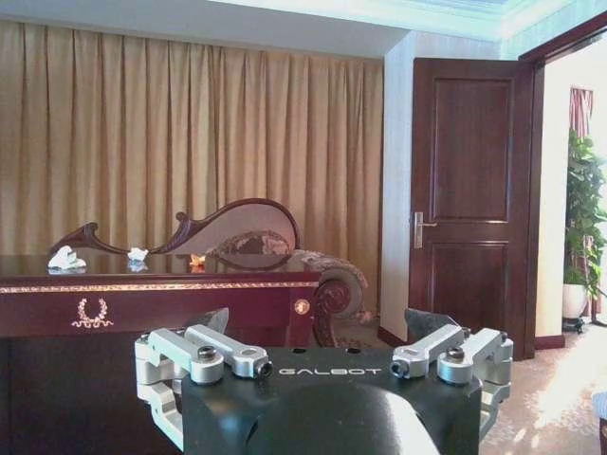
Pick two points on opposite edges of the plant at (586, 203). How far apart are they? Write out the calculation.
True size ≈ 118.5 cm
Edge pixels: (583, 283), (589, 138)
Size in pixels = √((589 - 583)² + (283 - 138)²) = 145 px
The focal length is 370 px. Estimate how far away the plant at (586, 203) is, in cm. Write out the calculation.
Depth = focal length · true size / size in pixels = 370 · 118.5 / 145 = 302.4 cm
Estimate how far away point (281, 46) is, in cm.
292.8
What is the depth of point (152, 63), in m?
2.90
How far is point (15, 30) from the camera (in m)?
2.68
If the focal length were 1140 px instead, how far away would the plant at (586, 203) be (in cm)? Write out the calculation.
Depth = focal length · true size / size in pixels = 1140 · 118.5 / 145 = 931.7 cm
